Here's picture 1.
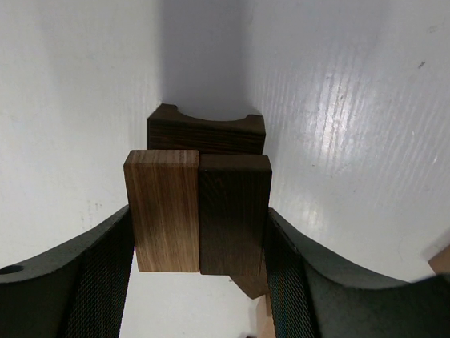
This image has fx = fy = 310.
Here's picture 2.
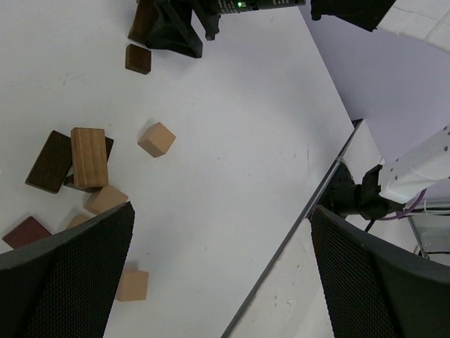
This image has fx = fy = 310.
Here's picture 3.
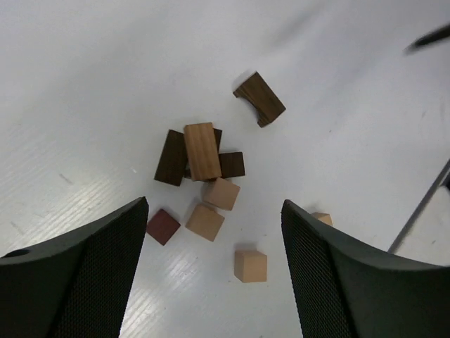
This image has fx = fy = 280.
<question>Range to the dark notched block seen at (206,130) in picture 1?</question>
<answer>~6.0 inches.</answer>
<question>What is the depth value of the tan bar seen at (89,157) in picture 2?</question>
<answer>~12.2 inches.</answer>
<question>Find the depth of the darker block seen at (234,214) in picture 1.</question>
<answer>~5.3 inches.</answer>
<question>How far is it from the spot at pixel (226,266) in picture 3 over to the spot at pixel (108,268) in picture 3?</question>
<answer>~9.9 inches.</answer>
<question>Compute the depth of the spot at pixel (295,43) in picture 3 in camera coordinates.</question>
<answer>~15.2 inches.</answer>
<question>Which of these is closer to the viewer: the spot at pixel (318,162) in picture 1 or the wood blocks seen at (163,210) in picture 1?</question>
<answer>The wood blocks seen at (163,210) in picture 1.</answer>
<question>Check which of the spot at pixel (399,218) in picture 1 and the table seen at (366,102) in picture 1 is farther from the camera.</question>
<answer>The spot at pixel (399,218) in picture 1.</answer>
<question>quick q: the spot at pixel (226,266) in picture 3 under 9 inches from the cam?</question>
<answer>No.</answer>
